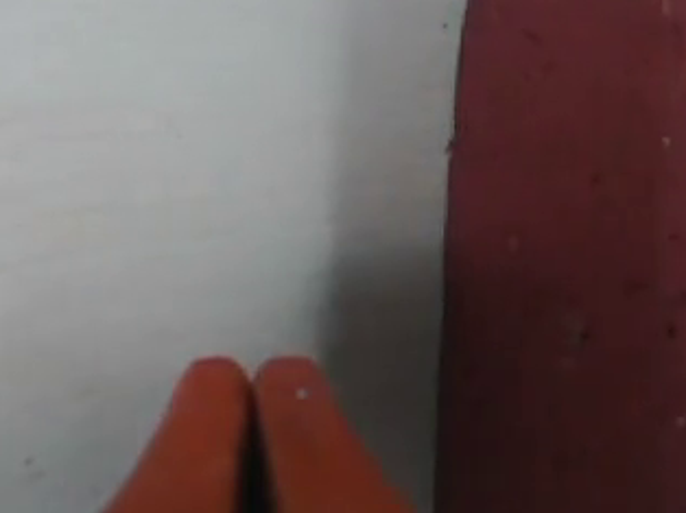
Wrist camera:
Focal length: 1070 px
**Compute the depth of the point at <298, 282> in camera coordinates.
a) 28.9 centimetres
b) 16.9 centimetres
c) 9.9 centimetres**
b) 16.9 centimetres

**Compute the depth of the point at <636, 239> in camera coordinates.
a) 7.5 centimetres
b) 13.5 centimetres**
b) 13.5 centimetres

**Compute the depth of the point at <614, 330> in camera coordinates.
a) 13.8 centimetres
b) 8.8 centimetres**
a) 13.8 centimetres

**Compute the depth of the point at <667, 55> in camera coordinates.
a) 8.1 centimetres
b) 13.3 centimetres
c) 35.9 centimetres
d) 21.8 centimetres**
b) 13.3 centimetres

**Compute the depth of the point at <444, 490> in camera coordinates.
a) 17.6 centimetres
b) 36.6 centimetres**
a) 17.6 centimetres

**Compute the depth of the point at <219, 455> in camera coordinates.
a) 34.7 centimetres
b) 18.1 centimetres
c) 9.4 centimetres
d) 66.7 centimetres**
c) 9.4 centimetres

